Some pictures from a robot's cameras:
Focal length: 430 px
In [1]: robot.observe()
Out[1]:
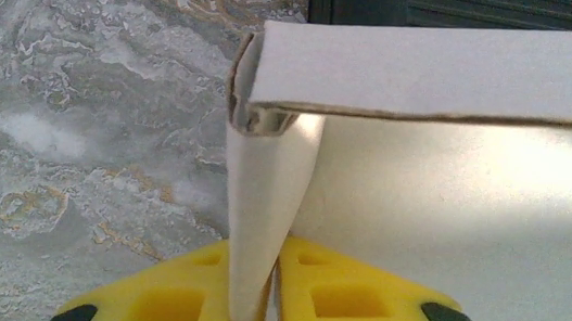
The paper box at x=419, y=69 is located 5.8 centimetres from the end effector's fingertips.
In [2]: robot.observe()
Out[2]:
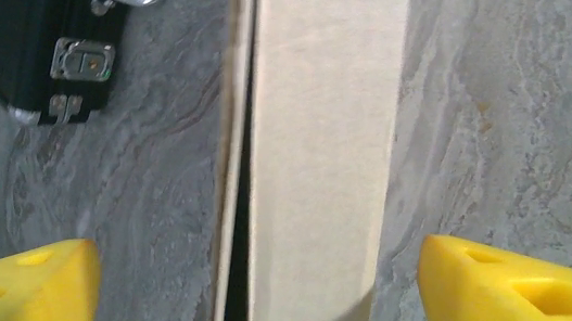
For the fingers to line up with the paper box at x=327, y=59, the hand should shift 1.1 centimetres right.
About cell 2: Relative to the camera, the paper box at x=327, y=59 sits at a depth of 7.0 centimetres.
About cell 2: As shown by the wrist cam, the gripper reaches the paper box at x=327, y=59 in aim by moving up.
